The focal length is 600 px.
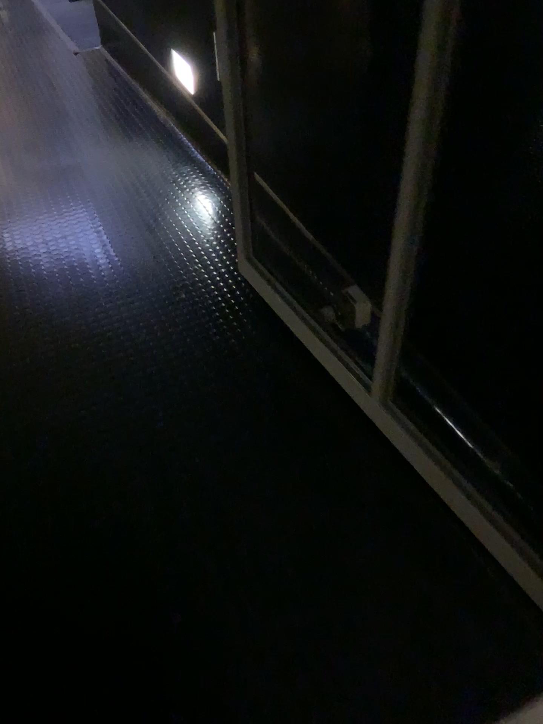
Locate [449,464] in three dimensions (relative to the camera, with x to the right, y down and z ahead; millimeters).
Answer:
(381, 232, 1274)

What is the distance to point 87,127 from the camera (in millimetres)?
3102

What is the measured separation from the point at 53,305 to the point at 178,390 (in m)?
0.61

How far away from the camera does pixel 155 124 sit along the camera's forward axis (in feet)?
9.98

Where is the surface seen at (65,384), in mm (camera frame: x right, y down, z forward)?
(-569, 84, 1662)

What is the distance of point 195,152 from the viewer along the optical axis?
8.96ft

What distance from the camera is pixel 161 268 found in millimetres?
2072

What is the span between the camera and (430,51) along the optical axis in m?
0.85

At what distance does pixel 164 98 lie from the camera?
2986 mm

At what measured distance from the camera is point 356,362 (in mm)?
1465

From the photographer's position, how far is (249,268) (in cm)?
177

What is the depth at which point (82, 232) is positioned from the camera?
2.30 metres

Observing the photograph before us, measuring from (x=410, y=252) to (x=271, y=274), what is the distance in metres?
0.69

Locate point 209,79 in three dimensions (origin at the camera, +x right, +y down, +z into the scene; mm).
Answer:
(-271, -1222, 2664)
